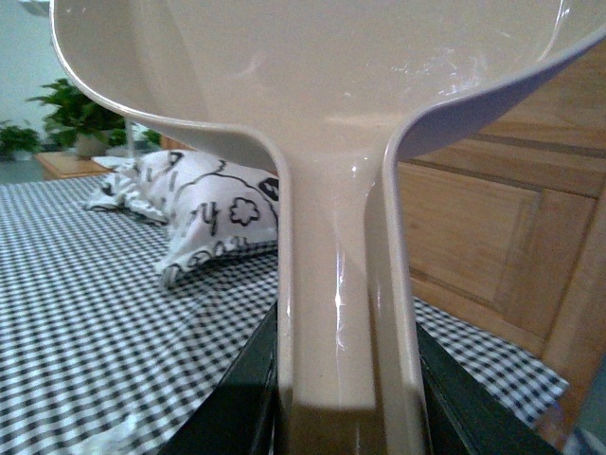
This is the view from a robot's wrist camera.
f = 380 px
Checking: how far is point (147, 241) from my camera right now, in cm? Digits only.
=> 87.8
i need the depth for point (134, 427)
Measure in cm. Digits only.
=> 38.8
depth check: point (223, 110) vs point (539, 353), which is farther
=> point (539, 353)
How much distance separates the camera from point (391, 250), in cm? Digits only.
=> 8.1
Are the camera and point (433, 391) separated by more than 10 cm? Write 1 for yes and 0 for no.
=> 0
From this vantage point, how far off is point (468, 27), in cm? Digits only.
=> 17.0
